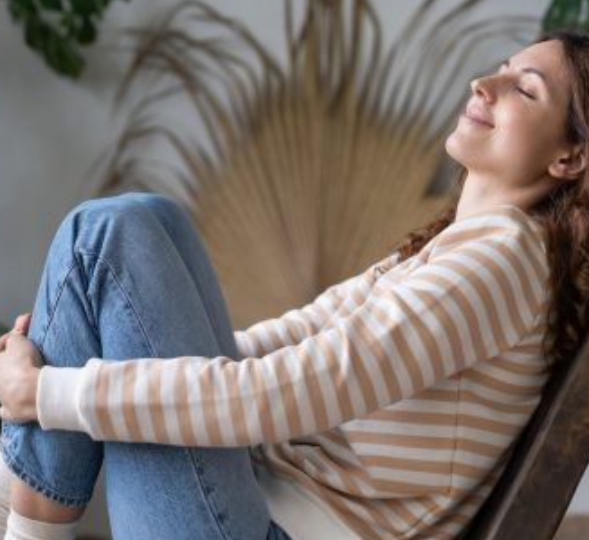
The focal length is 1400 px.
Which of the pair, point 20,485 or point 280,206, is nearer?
point 20,485

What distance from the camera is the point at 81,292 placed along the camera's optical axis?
135cm

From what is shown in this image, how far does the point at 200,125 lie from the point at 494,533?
2.37 metres

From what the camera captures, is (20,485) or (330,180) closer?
(20,485)

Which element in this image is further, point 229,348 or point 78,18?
point 78,18

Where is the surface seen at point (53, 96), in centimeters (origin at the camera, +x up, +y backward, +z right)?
(43, -349, -60)

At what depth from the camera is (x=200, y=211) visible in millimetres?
3414

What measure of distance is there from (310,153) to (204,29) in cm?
42

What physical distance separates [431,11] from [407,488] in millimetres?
2252

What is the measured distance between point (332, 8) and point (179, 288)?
217cm

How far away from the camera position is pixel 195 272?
1.50 meters

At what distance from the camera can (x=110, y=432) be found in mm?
1247

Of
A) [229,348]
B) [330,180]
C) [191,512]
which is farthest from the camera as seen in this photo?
[330,180]

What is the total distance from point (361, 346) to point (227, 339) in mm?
325

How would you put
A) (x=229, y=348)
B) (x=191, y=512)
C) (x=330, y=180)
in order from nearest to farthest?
(x=191, y=512)
(x=229, y=348)
(x=330, y=180)

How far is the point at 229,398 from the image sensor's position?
4.02 ft

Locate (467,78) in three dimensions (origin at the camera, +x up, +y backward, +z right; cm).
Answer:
(47, -342, 42)

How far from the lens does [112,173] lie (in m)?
3.45

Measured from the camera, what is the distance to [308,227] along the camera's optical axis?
3.35 meters

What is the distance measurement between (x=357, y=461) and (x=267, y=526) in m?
0.11

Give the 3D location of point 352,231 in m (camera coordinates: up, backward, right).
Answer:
(0.09, -3.34, 0.14)

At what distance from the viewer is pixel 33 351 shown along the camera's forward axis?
136 cm

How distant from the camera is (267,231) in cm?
337
